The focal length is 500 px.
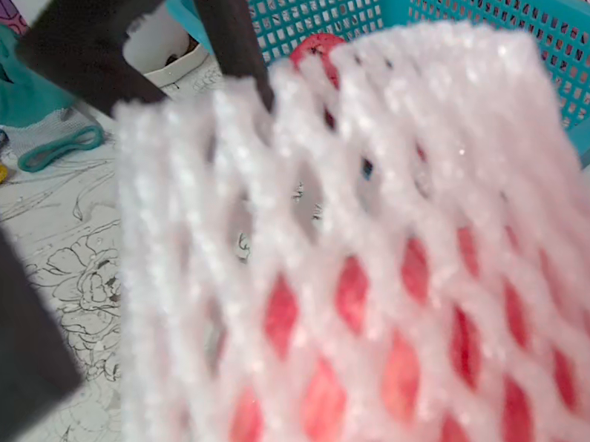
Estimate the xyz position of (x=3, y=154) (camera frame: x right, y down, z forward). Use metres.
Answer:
(-0.245, -0.055, 0.530)

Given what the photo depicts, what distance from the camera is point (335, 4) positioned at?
1.736 ft

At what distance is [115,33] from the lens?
0.153 m

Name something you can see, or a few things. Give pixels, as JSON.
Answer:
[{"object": "bare apple", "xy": [314, 49]}]

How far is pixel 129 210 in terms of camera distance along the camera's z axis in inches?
2.81

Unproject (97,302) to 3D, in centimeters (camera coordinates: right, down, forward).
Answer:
(-12.9, 5.3, 40.0)

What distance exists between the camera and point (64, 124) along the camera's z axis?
532mm

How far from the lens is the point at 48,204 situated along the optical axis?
0.480 m

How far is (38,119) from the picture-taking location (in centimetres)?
54.0

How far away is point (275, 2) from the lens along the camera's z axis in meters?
0.499

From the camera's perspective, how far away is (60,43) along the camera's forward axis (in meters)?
0.154
